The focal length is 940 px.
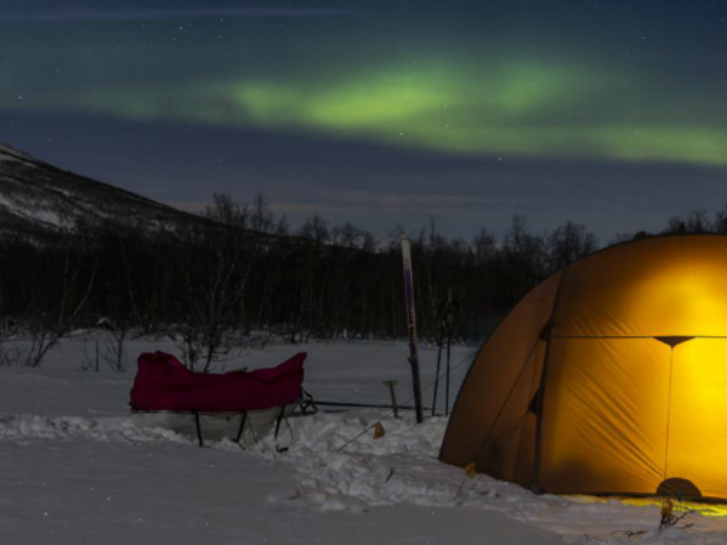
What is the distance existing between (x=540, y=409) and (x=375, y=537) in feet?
7.00

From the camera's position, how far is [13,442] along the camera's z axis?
899 centimetres

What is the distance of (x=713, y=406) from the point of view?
7051 mm

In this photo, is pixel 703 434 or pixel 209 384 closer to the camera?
pixel 703 434

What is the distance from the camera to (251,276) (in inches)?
2003

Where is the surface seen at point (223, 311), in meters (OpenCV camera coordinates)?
(-3.08, 0.85, 20.61)

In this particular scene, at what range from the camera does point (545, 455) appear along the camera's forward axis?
7.19 metres

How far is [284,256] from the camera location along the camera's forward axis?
57.2 m

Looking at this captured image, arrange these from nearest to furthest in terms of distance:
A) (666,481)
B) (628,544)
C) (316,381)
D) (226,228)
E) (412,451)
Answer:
(628,544), (666,481), (412,451), (316,381), (226,228)

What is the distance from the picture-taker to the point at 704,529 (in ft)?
19.4

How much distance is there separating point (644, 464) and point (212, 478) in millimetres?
3310

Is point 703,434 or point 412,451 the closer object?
point 703,434

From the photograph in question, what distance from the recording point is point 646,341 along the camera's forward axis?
7317 mm

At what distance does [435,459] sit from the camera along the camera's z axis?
27.5 ft

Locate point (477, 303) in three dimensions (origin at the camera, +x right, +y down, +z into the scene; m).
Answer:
(6.41, 1.78, 53.23)

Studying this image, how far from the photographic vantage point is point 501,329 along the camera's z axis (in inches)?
330

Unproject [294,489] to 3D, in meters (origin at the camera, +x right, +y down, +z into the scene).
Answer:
(-0.51, 1.58, 6.80)

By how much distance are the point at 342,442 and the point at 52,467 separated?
2.84 metres

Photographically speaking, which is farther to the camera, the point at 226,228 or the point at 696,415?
the point at 226,228

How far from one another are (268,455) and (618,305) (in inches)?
137

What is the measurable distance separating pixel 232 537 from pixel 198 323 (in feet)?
48.2

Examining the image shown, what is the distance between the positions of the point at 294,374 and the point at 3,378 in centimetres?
872

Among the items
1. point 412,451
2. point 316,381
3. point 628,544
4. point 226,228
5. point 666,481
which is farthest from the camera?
point 226,228
